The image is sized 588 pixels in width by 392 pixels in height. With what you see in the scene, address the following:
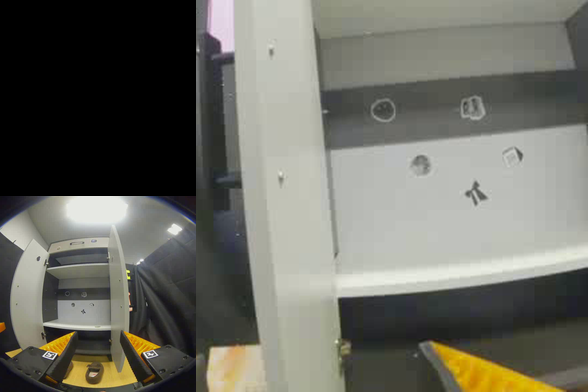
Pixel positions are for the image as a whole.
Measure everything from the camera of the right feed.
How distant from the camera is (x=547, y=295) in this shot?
2.862ft

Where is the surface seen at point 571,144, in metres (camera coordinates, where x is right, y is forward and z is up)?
(0.370, 0.818, 0.107)

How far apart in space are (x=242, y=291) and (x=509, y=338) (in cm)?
75.1

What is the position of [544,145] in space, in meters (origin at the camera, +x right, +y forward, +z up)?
(0.310, 0.821, 0.105)

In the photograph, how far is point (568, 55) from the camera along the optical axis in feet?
2.682

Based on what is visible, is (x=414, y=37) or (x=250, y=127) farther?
(x=414, y=37)

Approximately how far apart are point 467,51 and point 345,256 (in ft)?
1.707

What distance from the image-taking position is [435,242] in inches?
32.51

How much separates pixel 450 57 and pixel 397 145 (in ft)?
0.759

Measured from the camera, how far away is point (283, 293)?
285mm

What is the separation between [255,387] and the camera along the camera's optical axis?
719mm

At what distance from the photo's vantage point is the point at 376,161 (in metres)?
0.813

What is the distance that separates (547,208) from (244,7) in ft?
2.368

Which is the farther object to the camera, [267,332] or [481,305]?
[481,305]

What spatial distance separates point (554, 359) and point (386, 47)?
2.397 ft

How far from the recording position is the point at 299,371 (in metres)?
0.314

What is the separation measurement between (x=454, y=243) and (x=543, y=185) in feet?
0.713

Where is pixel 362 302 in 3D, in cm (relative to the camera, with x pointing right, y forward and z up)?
(-5.1, 82.8, -24.2)

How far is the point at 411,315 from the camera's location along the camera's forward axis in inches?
33.56

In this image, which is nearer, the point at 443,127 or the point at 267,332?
the point at 267,332

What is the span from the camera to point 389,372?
71.1 cm
